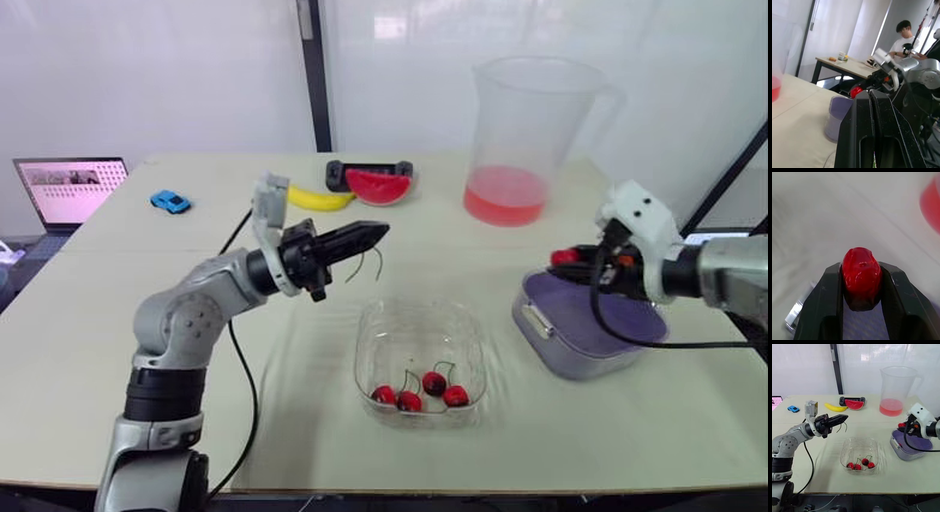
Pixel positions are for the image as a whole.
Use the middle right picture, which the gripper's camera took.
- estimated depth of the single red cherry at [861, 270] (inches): 2.9
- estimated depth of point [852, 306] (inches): 3.1
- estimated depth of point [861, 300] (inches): 3.0
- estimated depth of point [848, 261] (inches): 3.2
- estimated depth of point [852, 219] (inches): 11.4
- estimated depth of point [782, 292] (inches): 8.3
